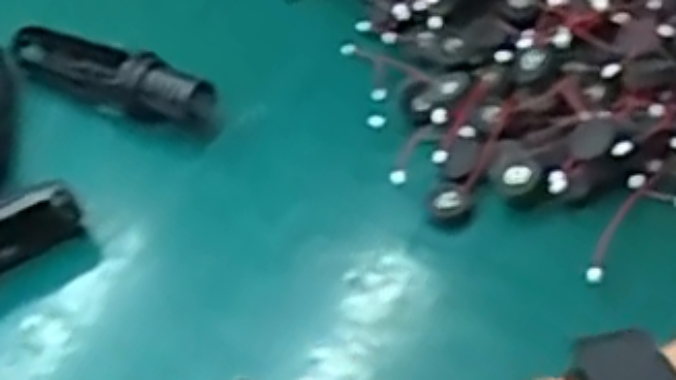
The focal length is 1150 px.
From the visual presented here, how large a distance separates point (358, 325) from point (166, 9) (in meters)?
0.725

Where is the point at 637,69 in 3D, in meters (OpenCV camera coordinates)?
(0.134, -0.054, 0.506)

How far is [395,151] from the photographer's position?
530 mm

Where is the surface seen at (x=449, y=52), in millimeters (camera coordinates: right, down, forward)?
(54, -66, 551)

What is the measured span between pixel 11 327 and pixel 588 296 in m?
0.245

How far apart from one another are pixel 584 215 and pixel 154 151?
21.1 centimetres

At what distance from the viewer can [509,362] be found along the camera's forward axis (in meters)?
0.452

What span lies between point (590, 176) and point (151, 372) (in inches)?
8.05

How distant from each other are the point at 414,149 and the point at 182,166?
11.3 centimetres

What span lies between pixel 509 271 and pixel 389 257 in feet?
0.170

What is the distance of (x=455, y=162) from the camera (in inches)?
20.31

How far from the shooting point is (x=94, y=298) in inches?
19.70

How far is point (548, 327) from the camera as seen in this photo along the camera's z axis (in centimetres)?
46.0

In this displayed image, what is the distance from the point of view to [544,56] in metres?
0.525

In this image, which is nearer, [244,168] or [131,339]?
[131,339]

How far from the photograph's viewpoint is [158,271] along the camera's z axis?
512 mm

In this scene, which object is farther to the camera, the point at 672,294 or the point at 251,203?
the point at 251,203

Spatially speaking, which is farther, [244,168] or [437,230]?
[244,168]

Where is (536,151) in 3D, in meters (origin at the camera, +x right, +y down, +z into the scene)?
(0.088, -0.017, 0.503)

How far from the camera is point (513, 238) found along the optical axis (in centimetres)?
49.0

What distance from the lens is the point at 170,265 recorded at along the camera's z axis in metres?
0.515
